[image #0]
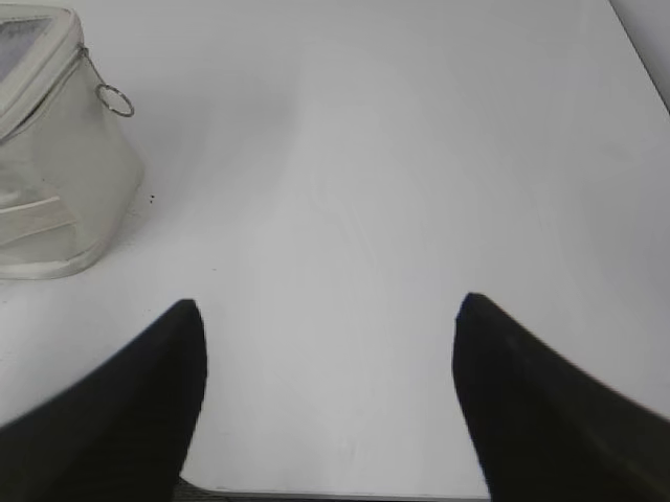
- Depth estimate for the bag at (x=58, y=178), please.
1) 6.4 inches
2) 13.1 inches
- 2
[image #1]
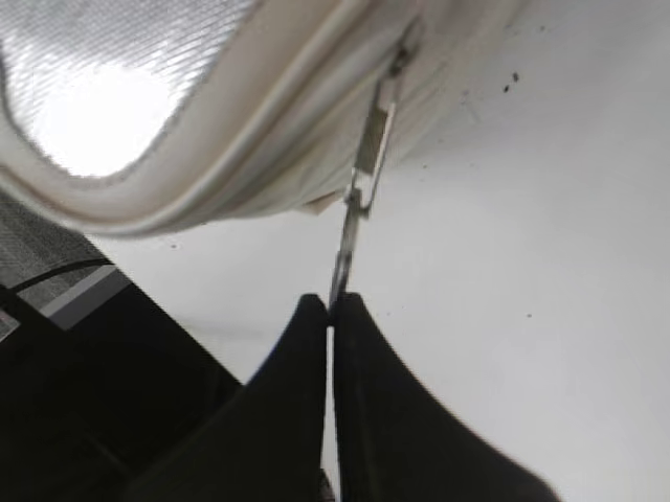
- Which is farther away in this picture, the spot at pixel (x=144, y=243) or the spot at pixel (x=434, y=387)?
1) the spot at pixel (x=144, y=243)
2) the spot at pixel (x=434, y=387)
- 1
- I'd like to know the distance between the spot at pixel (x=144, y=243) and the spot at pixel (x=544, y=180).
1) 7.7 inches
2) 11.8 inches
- 1
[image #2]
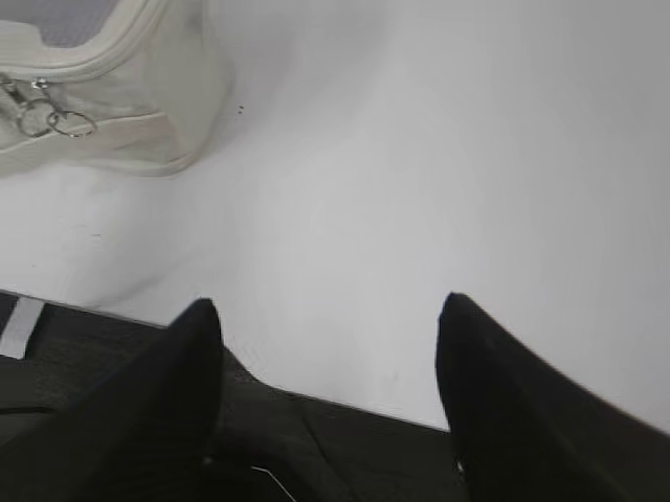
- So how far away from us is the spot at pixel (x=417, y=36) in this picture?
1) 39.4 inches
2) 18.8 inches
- 2
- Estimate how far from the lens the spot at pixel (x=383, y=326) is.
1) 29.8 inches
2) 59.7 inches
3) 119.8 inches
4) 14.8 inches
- 4
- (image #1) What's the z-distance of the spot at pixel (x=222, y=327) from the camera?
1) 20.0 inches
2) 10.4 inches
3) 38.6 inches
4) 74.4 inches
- 2
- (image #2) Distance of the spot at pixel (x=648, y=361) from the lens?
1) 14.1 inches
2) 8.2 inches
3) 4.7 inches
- 1
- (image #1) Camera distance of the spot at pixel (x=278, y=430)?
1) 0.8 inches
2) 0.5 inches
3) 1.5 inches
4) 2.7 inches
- 4
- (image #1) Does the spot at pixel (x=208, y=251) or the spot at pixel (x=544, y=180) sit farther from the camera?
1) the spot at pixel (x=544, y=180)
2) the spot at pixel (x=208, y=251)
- 2
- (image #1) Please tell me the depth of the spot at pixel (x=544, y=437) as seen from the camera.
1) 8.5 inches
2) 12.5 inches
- 1
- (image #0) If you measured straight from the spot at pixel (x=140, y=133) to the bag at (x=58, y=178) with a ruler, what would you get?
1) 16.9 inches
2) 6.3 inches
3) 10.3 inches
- 2
